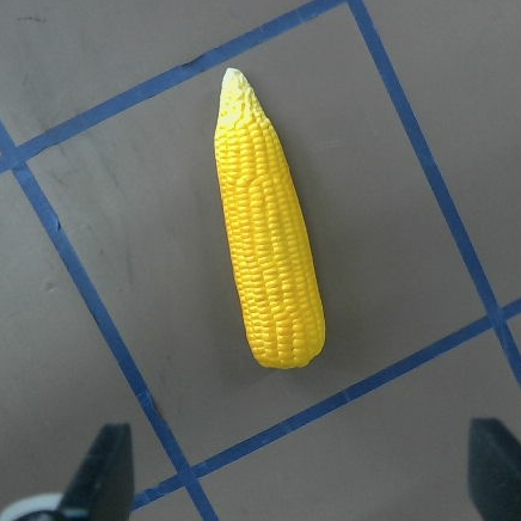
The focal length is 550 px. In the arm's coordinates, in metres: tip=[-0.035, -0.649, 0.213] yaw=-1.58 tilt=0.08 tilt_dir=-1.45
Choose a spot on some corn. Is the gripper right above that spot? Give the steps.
Corn: at (275, 276)
Spot straight below the gripper: (250, 306)
Error right in the picture ≈ 0.014 m
Error up in the picture ≈ 0.019 m
Picture right, in the arm's axes = (cos(yaw), sin(yaw)) = (cos(-1.58), sin(-1.58)) = (-0.009, -1.000)
Picture up, in the arm's axes = (-sin(yaw), cos(yaw)) = (1.000, -0.009)
Move = error right × picture right + error up × picture up = 0.014 × (-0.009, -1.000) + 0.019 × (1.000, -0.009) = (0.019, -0.014) m
New position = tip + move = (-0.035, -0.649) + (0.019, -0.014) = (-0.016, -0.663) m
Distance to move = √(0.019² + (-0.014)²) = 0.024 m
Lined up (within 0.02 m)? 0.024 ≥ 0.02, so no
